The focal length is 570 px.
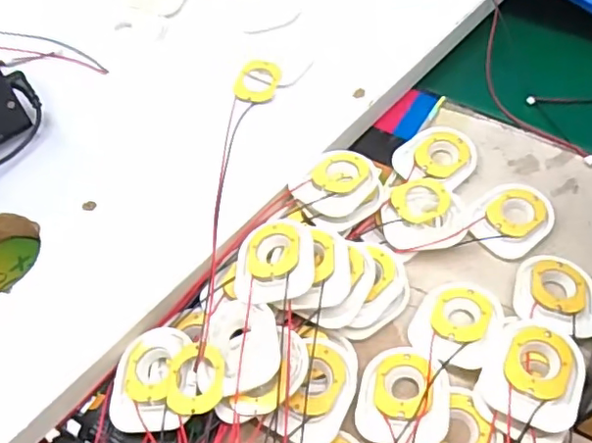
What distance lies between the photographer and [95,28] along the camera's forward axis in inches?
18.93

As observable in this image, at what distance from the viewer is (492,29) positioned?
0.490 metres

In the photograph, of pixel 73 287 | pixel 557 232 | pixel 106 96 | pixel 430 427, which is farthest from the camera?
pixel 106 96

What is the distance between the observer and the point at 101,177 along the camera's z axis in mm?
393

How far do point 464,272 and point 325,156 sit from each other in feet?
0.396

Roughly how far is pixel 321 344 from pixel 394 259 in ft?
0.243

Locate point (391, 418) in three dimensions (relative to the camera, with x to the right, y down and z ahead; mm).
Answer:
(52, 107, 309)

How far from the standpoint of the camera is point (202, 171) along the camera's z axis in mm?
392

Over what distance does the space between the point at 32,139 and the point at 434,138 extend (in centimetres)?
29.1

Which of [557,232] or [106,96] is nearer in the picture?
[557,232]

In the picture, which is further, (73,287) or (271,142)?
(271,142)

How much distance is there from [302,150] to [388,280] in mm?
114

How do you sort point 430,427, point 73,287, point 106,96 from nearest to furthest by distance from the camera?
1. point 430,427
2. point 73,287
3. point 106,96

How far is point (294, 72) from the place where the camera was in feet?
1.449

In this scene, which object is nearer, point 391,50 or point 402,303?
point 402,303

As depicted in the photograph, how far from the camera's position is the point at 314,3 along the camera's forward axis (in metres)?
0.503

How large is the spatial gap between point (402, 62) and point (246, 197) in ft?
0.566

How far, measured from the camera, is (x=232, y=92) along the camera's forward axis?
1.414ft

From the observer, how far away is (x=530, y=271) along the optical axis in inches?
14.15

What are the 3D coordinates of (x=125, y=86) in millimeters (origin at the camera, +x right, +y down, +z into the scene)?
(-132, -104, 443)

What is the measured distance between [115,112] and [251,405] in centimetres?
24.4

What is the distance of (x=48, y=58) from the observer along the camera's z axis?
466mm

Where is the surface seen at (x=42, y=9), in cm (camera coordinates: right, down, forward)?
(-22.0, -18.4, 49.6)
